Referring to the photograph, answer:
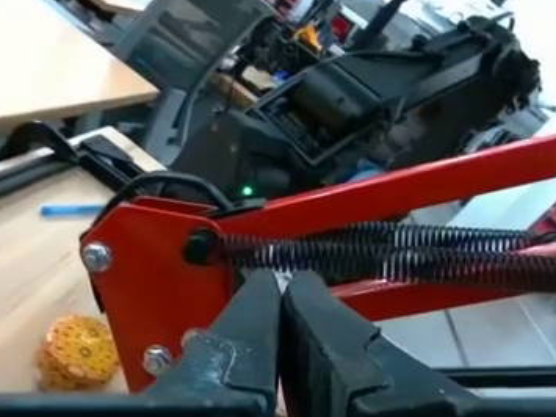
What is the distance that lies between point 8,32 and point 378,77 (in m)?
0.820

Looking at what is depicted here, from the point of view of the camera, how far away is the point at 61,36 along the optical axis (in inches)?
43.40

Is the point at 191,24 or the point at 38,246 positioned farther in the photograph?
the point at 191,24

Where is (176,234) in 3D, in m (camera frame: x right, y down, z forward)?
(-0.030, 0.008, 0.146)

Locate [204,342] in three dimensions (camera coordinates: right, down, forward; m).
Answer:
(-0.011, 0.019, 0.071)

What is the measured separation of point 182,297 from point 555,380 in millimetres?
671

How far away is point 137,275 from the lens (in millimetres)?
149

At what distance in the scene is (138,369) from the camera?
0.156 meters

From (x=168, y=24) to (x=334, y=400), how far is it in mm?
1455

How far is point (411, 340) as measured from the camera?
10.390 feet

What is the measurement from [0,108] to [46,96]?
0.448ft

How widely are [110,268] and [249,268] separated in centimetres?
4.2

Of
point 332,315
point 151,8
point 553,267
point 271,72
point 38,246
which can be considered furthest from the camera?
point 271,72

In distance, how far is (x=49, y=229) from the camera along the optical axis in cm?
51.4

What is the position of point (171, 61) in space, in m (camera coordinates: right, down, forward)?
(-0.323, -0.440, 1.503)

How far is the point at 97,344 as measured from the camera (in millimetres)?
377

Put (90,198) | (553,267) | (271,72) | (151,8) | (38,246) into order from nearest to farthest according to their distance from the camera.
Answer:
(553,267) → (38,246) → (90,198) → (151,8) → (271,72)

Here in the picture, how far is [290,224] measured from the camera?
0.147 meters

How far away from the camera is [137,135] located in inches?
59.62

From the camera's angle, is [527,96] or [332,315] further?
[527,96]

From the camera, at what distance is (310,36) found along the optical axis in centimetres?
337.4

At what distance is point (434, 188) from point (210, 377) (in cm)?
9.9

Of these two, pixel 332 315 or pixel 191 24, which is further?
pixel 191 24
